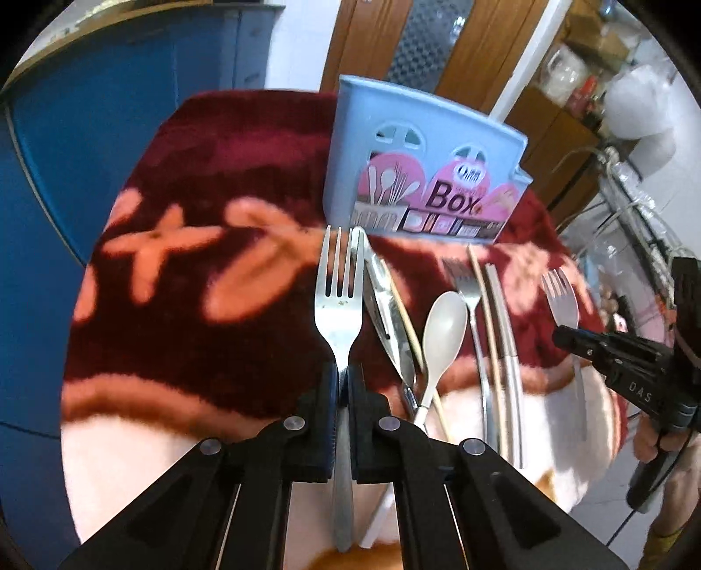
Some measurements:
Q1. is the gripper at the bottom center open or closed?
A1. closed, or nearly so, around a fork

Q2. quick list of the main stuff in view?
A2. forks, spoon, chopsticks, tongs, blue box, blanket, grippers

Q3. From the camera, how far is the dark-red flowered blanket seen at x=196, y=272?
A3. 0.160 metres.

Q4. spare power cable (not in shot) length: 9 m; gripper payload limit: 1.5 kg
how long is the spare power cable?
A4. 9 m

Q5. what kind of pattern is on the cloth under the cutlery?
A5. orange and pink flowers

